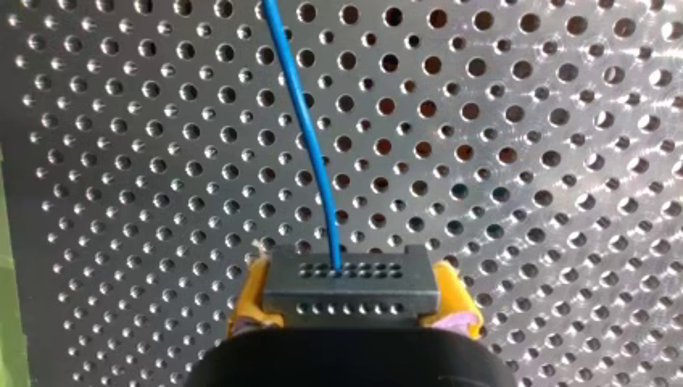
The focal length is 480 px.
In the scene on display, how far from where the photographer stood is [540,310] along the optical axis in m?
0.26

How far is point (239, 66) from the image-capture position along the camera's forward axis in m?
0.24

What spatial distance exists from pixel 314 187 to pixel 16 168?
172mm

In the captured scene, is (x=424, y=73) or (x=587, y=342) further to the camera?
(x=587, y=342)

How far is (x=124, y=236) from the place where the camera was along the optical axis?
282mm

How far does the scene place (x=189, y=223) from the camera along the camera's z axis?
0.896 ft

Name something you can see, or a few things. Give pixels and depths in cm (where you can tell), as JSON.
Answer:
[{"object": "connector", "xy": [351, 282], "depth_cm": 11.2}, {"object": "blue cable", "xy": [306, 121]}, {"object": "tabletop", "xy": [522, 162], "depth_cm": 23.7}]

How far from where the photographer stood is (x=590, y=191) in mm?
237

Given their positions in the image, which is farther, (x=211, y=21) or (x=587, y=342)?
(x=587, y=342)

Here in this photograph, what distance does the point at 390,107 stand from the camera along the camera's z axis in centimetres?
23.9

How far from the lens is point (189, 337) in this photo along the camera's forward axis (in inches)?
11.98

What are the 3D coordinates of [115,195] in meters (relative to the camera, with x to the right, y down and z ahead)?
(-0.128, -0.006, 0.273)

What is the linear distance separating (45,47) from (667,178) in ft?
1.03

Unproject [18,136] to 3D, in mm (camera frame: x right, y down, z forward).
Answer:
(-180, -39, 269)

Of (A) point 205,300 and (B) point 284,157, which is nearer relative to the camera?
(B) point 284,157

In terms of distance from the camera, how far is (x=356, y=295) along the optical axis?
110 mm

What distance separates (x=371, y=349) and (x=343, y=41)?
179mm

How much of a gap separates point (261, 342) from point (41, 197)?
0.837 feet
